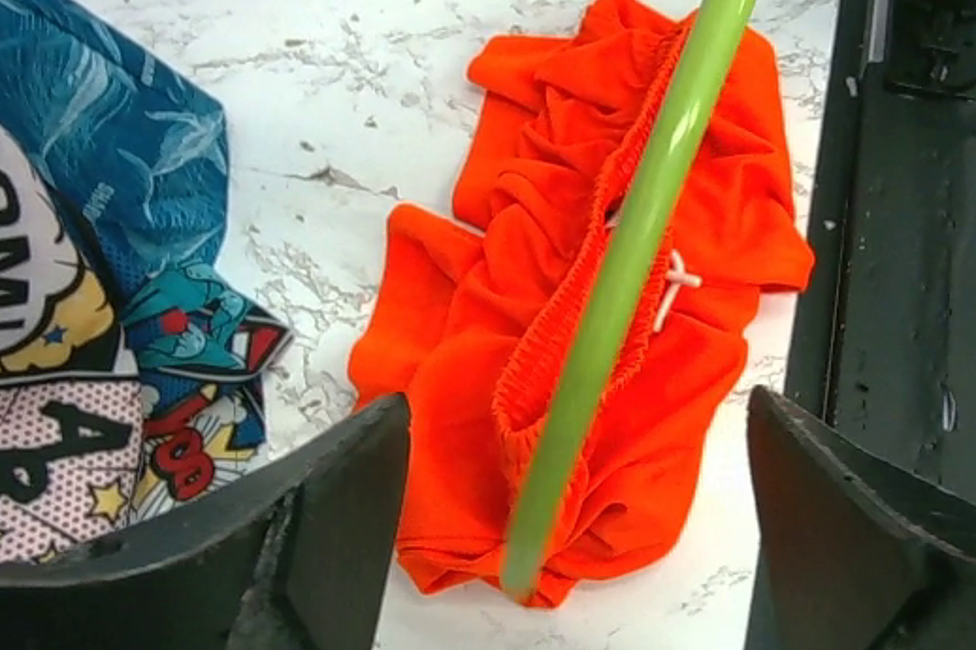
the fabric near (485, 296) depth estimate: 40.7 cm
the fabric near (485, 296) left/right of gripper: Left
